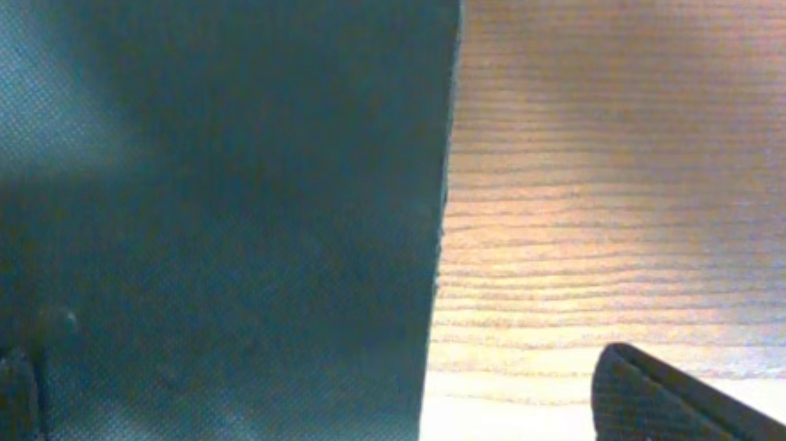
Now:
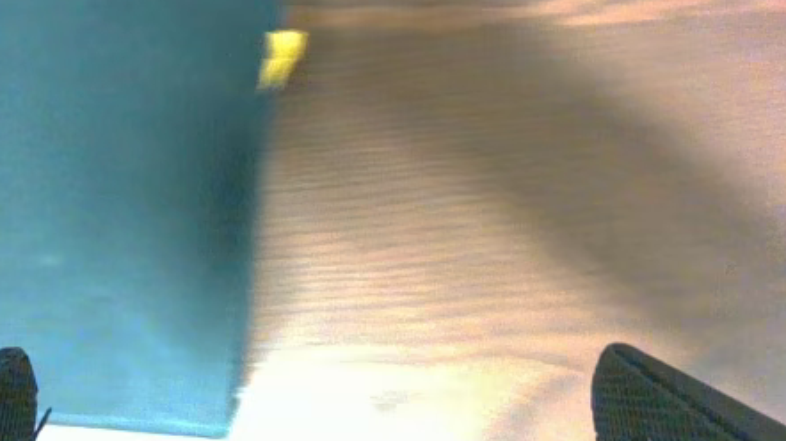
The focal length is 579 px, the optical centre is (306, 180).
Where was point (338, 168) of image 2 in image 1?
[466, 127]
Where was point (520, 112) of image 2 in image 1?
[711, 77]
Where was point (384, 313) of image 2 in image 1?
[507, 336]
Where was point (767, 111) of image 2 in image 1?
out of view
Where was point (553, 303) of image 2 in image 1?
[718, 337]
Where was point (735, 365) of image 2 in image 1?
out of view
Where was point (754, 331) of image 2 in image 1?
out of view
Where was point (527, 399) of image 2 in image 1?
out of view
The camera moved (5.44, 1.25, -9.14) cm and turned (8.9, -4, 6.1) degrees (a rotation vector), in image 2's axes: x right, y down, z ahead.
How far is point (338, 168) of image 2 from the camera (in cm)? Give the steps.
Same point in image 1: (466, 127)
Lens distortion: small
Corrected for the turn = (466, 127) rotated by (-8.9, 4, -6.1) degrees = (508, 198)
Disparity in x = 508 - 338 = 170 px
Pixels from centre = 508 - 306 = 202 px
Depth = (focal length × move right - pixels from centre × move ahead) / disparity = (579 × 5.44 - 202 × (-9.14)) / 170 = (3149.76 - (-1846.28)) / 170 = 4996.04 / 170 = 29.4 cm
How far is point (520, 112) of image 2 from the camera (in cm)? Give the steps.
Same point in image 1: (711, 77)
Lens distortion: small
Corrected for the turn = (711, 77) rotated by (-8.9, 4, -6.1) degrees = (755, 119)
Disparity in x = 755 - 520 = 235 px
Pixels from centre = 755 - 306 = 449 px
Depth = (focal length × move right - pixels from centre × move ahead) / disparity = (579 × 5.44 - 449 × (-9.14)) / 235 = (3149.76 - (-4103.86)) / 235 = 7253.62 / 235 = 30.9 cm
